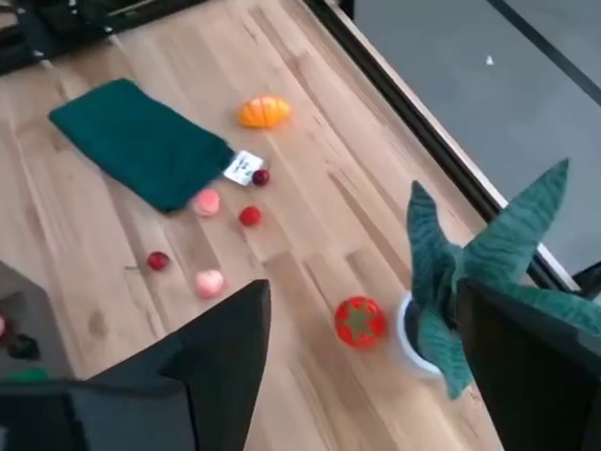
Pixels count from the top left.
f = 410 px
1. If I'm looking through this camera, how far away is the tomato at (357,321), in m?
0.423 m.
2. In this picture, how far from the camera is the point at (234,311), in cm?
8.5 cm.
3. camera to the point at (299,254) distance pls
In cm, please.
50.7 cm.
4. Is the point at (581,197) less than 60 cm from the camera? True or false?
False.
